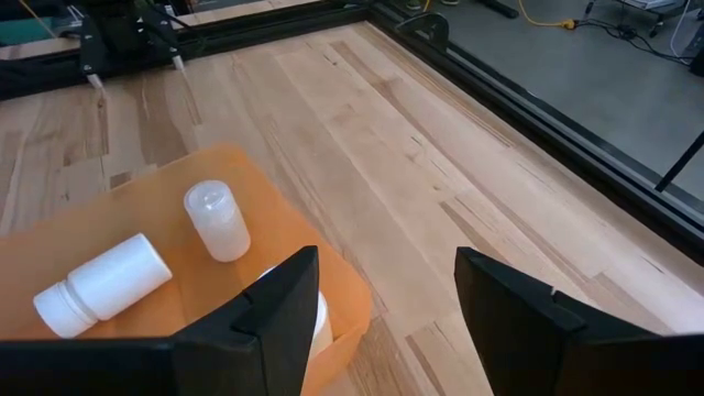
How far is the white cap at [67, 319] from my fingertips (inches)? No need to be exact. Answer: 9 in
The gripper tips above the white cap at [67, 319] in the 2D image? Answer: yes
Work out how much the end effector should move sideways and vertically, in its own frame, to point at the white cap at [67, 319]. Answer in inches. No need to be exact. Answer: left: 8 in and down: 4 in
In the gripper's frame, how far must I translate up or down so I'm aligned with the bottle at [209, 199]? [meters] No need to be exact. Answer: down: 0.03 m
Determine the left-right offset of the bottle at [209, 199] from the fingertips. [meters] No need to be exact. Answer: left: 0.11 m
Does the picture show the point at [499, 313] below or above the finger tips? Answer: below
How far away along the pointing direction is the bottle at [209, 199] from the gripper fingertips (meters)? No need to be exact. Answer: 0.13 m
